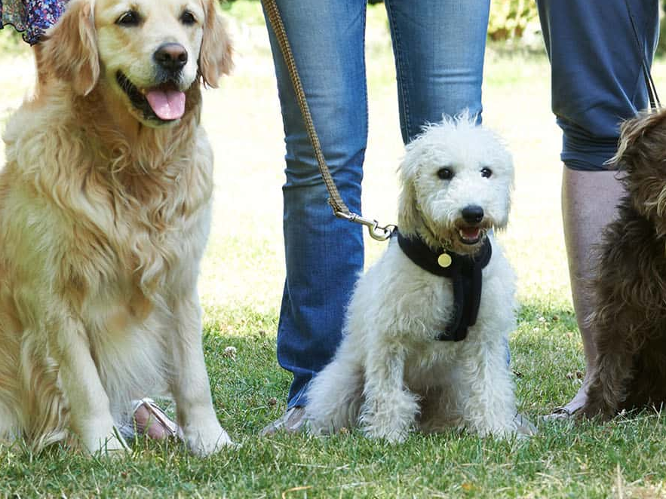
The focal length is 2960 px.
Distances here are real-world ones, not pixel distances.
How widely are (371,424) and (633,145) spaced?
1142mm

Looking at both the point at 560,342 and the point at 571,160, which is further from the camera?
the point at 560,342

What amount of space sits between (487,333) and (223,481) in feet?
4.90

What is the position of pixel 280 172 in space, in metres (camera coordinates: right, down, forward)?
(-0.45, -0.65, 25.28)

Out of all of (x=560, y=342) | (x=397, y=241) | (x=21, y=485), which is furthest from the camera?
(x=560, y=342)

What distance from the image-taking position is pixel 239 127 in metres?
31.2

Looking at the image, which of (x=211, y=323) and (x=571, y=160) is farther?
(x=211, y=323)

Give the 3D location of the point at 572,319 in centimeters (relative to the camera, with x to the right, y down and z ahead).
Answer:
(115, 34, 1423)

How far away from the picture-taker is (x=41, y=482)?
7628 mm

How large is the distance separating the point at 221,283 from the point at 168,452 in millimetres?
7878

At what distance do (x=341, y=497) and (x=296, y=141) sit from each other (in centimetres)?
236

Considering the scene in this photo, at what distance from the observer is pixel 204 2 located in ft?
27.4

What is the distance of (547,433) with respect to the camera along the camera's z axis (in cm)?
864

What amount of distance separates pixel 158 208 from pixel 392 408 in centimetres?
101

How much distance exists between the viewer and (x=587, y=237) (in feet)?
31.8

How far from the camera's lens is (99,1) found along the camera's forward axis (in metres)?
8.02

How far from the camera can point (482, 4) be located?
906 cm

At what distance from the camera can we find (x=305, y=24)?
29.5 ft

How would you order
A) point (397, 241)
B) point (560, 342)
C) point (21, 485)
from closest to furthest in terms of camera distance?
point (21, 485) → point (397, 241) → point (560, 342)

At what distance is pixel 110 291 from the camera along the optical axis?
8.37 meters

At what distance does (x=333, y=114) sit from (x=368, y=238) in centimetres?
1063

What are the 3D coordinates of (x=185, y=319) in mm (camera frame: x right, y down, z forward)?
(-433, 207, 8674)
